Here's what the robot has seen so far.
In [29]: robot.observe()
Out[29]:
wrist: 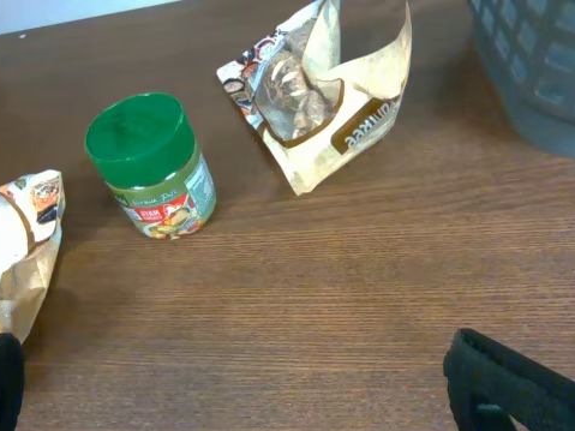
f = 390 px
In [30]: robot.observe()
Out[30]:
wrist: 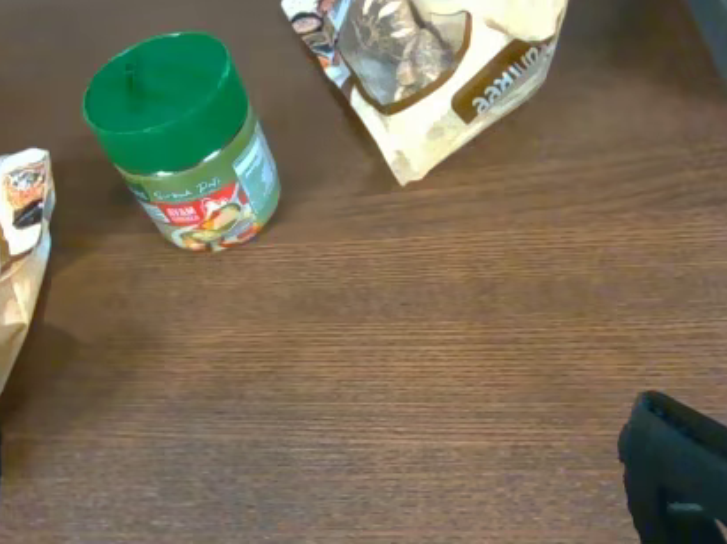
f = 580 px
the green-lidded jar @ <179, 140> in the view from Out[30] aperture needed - 6.2 centimeters
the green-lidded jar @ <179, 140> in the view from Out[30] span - 10.0 centimeters
